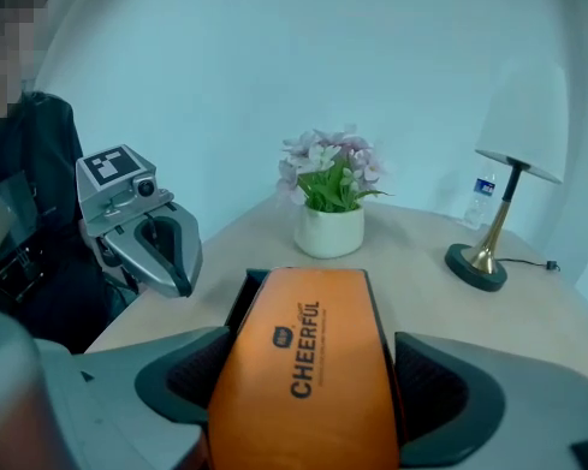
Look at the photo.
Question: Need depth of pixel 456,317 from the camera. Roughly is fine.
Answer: 165 millimetres.

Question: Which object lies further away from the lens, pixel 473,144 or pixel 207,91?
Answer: Pixel 207,91.

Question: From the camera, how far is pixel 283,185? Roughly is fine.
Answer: 271 millimetres.

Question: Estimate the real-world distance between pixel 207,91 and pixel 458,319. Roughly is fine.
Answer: 896 millimetres.

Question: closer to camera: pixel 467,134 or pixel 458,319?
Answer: Pixel 458,319.

